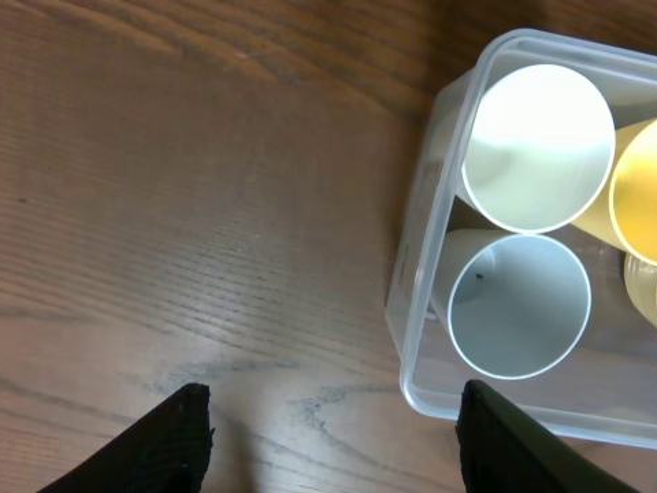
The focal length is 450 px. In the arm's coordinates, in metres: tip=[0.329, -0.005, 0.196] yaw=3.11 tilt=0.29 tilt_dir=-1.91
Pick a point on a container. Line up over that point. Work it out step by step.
Container: pixel (627, 395)
Spot straight below the gripper: (295, 239)
Error right in the image ≈ 0.259 m
Error up in the image ≈ -0.123 m
Image right, in the arm's axes = (cos(yaw), sin(yaw)) = (cos(3.11), sin(3.11)) = (-1.000, 0.032)
Image up, in the arm's axes = (-sin(yaw), cos(yaw)) = (-0.032, -1.000)
Move = error right × image right + error up × image up = 0.259 × (-1.000, 0.032) + (-0.123) × (-0.032, -1.000) = (-0.255, 0.131) m
Goal = tip + move = (0.329, -0.005) + (-0.255, 0.131) = (0.074, 0.126) m
Distance to move = √((-0.255)² + 0.131²) = 0.287 m
Already lined up (within 0.02 m)? 0.287 ≥ 0.02, so no
